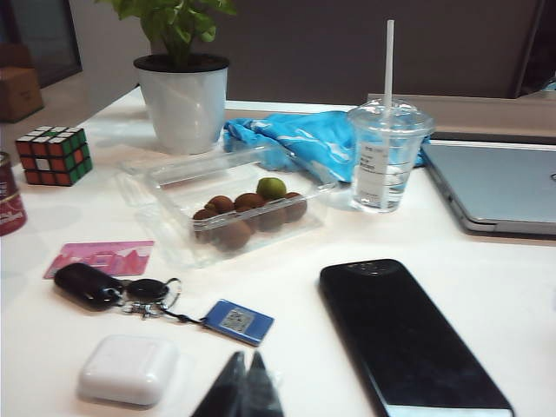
Camera-to-black phone at (415, 367) range? A rough figure will do. Don't use digits.
Eleven inches
Is the black phone at (415, 367) located at the right of the gripper, in this picture?
Yes
